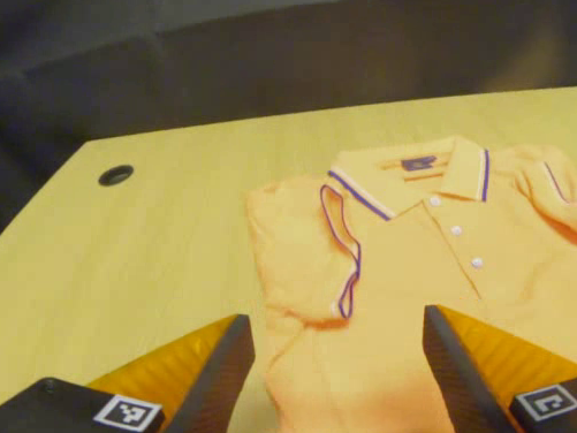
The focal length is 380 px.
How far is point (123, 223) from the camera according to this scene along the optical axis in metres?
0.39

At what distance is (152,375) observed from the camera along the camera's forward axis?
101 mm

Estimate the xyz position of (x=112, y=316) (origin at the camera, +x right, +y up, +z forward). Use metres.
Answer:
(-0.148, -0.100, 0.276)

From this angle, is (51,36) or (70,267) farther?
(51,36)

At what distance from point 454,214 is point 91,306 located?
33.4 cm

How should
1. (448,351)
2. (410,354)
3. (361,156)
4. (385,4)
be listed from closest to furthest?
(448,351), (410,354), (361,156), (385,4)

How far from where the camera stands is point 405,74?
538 mm

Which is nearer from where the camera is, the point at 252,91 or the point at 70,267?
the point at 70,267

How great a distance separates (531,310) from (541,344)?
0.03m

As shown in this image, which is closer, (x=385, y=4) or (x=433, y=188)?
(x=433, y=188)

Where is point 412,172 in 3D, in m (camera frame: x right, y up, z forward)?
(0.127, 0.049, 0.358)

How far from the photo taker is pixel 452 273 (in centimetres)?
25.6

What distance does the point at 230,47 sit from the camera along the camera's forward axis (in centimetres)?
52.9

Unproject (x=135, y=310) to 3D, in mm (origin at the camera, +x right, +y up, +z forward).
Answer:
(-127, -93, 281)

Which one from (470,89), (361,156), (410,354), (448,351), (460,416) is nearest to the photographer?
(460,416)

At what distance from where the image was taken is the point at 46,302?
11.48 inches

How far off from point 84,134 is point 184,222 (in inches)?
18.46

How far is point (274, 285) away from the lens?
262 millimetres

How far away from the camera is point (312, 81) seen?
56.0 cm

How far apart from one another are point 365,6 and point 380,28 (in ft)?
0.15

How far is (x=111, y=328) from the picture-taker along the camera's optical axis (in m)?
0.27

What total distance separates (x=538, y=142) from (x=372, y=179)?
23.5cm

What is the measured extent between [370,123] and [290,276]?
0.32m
